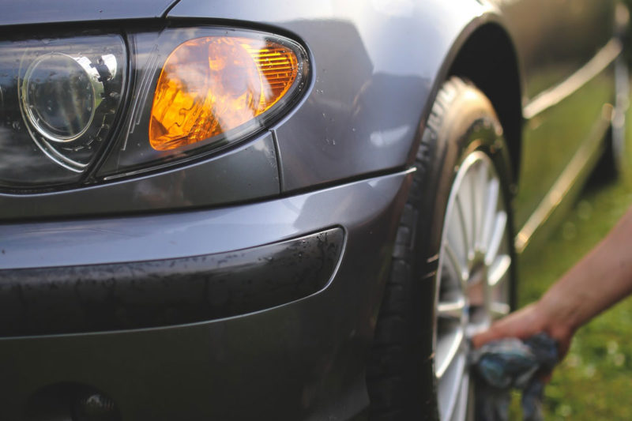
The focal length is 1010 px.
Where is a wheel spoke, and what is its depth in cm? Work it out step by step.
Pixel: (480, 203)
Endpoints: (477, 248), (483, 165)
Size in the image = √((483 − 477)² + (248 − 165)²) = 83 px
True size ≈ 12.6 cm
Distance = focal length × true size / size in the image = 1010 × 12.6 / 83 = 153.3 cm
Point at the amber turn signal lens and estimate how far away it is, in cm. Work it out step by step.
Pixel: (217, 87)
Endpoints: (149, 125), (291, 50)
Size in the image = √((291 − 149)² + (125 − 50)²) = 161 px
True size ≈ 18.0 cm
Distance = focal length × true size / size in the image = 1010 × 18.0 / 161 = 112.9 cm
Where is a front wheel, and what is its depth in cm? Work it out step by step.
Pixel: (445, 265)
Endpoints: (415, 419), (476, 89)
Size in the image = √((476 − 415)² + (419 − 89)²) = 336 px
True size ≈ 45.6 cm
Distance = focal length × true size / size in the image = 1010 × 45.6 / 336 = 137.1 cm
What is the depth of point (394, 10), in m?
1.269
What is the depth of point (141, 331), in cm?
109.5
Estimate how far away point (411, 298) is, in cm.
124.8
